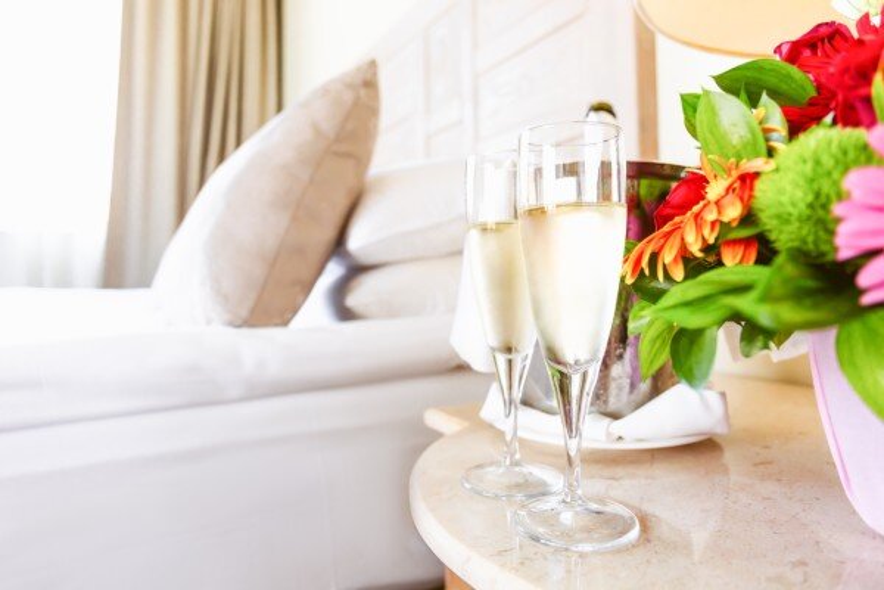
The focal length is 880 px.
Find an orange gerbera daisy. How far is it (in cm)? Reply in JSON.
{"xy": [702, 220], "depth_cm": 41.9}
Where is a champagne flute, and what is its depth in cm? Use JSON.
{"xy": [572, 304], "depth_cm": 48.4}
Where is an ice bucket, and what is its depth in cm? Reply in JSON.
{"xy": [619, 344], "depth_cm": 65.5}
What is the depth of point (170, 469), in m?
0.736
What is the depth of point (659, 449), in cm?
64.1
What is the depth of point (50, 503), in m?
0.691
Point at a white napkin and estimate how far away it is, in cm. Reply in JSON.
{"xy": [629, 428], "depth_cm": 61.6}
